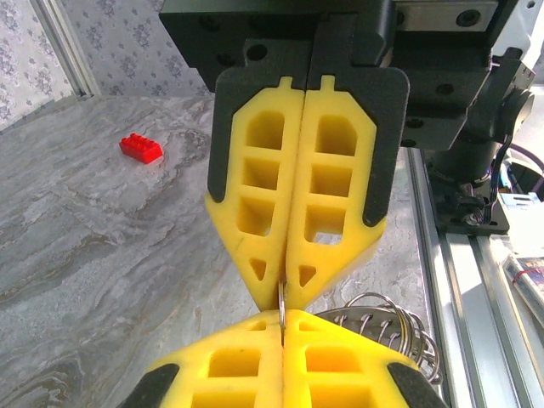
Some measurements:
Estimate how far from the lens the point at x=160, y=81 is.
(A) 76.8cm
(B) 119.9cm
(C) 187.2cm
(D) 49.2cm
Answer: (A) 76.8cm
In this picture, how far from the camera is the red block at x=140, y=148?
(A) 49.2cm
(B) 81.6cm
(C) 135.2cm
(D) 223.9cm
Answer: (A) 49.2cm
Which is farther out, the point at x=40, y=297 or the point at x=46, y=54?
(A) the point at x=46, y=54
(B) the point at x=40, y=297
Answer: (A) the point at x=46, y=54
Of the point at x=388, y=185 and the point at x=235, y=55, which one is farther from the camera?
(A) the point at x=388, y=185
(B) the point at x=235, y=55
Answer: (B) the point at x=235, y=55
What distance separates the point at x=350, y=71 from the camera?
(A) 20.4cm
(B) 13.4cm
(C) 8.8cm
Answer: (C) 8.8cm
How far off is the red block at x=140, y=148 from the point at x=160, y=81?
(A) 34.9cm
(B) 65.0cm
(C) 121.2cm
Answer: (A) 34.9cm
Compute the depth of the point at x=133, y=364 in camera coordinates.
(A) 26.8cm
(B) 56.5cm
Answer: (A) 26.8cm
